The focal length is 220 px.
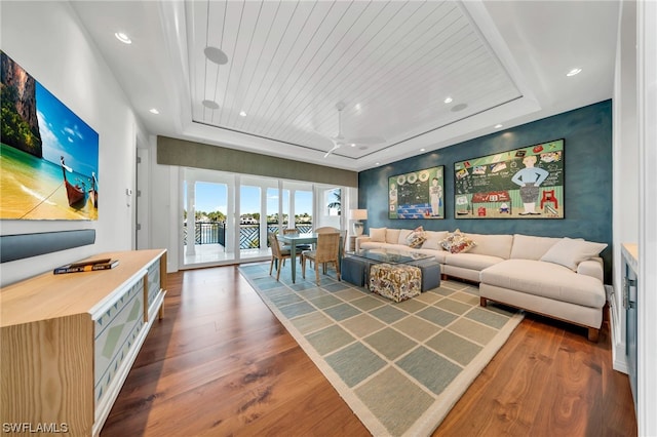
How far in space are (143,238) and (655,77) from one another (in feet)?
17.0

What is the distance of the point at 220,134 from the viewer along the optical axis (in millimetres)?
4285

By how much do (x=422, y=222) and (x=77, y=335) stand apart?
5.31 metres

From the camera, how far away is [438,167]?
15.3ft

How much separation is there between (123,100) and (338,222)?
538 centimetres

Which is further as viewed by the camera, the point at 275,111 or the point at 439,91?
the point at 275,111

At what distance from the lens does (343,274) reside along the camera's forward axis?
11.6 feet

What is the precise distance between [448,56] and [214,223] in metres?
5.79

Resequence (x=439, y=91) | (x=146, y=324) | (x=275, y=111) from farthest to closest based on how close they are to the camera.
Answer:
1. (x=275, y=111)
2. (x=439, y=91)
3. (x=146, y=324)

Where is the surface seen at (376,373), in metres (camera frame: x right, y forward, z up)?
(0.33, 1.49, -1.06)

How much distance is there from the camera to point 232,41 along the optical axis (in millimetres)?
2107

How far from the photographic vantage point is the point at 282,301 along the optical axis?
2.74 metres

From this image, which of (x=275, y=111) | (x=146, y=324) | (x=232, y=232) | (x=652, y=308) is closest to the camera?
(x=652, y=308)

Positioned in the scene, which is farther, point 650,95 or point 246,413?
point 246,413

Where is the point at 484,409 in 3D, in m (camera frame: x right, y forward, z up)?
(0.88, 1.23, -1.08)

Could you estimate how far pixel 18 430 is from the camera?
0.73 m

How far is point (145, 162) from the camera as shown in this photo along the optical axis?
3.80 m

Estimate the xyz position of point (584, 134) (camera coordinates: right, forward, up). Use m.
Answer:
(3.51, 2.98, 1.15)

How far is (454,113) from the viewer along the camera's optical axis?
3.63 metres

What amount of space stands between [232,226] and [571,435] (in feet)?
17.3

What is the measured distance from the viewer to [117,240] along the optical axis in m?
2.33

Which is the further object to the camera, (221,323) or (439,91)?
(439,91)

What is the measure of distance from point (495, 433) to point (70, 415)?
72.5 inches
